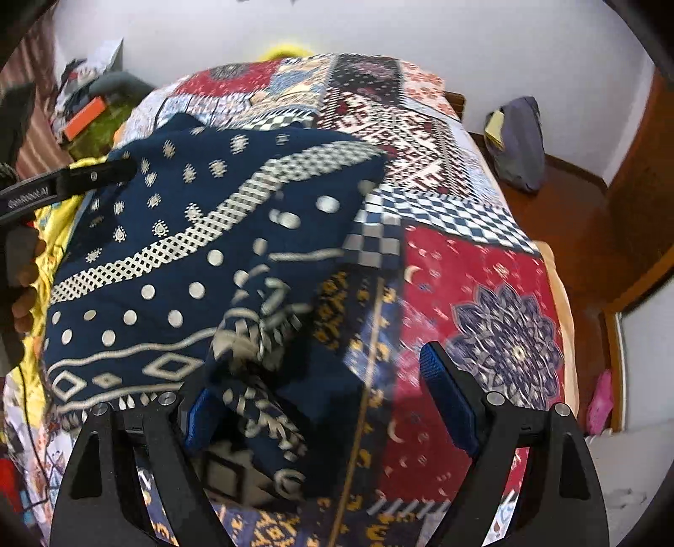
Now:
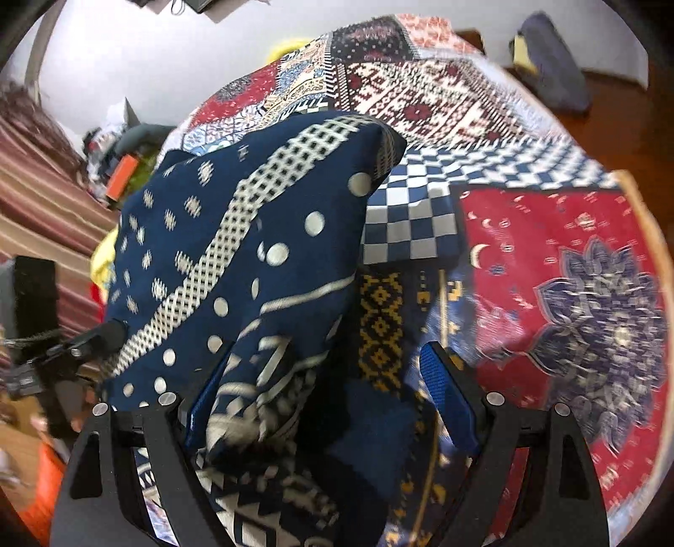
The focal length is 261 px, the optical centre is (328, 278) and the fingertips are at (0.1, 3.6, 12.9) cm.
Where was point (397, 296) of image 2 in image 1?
[342, 290]
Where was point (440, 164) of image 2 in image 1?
[394, 200]
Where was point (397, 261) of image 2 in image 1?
[346, 264]
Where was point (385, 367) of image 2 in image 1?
[326, 344]
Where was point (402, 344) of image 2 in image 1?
[340, 329]
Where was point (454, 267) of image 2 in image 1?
[391, 278]
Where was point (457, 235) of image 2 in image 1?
[399, 256]
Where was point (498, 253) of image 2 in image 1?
[428, 276]
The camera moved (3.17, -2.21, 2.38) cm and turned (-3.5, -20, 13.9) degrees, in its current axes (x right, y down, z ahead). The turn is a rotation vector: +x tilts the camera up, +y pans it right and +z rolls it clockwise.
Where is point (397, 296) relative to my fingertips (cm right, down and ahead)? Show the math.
In image 1: (342, 290)
Lens distortion: small
Corrected for the turn = (342, 290) rotated by (3.5, 20, -13.9) degrees = (439, 259)
Disparity in x = 439 − 397 = 42 px
Pixels from centre = 439 − 328 = 111 px
Depth = (focal length × move right − pixels from centre × move ahead) ÷ disparity = (261 × 3.17 − 111 × 2.38) ÷ 42 = (827.37 − 264.18) ÷ 42 = 563.19 ÷ 42 = 13.4 cm
Right of the camera = (x − centre x) × depth ÷ focal length = (397 − 328) × 13.4 ÷ 261 = 3.5 cm
Down from the camera = (y − centre y) × depth ÷ focal length = (296 − 278) × 13.4 ÷ 261 = 0.9 cm
Offset = (right, down, depth) − fingertips = (3.5, 0.9, 13.4) − (0.1, 3.6, 12.9) = (3.4, -2.7, 0.5) cm
Between the fingers? no
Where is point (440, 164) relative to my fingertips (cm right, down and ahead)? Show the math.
In image 1: (394, 200)
Lens distortion: too large to triangulate
Depth ≈ 18.6 cm
Right of the camera ≈ 9.2 cm
Down from the camera ≈ -9.4 cm
Offset = (right, down, depth) − fingertips = (9.2, -9.4, 18.6) − (0.1, 3.6, 12.9) = (9.1, -13.0, 5.7) cm
Between the fingers? no
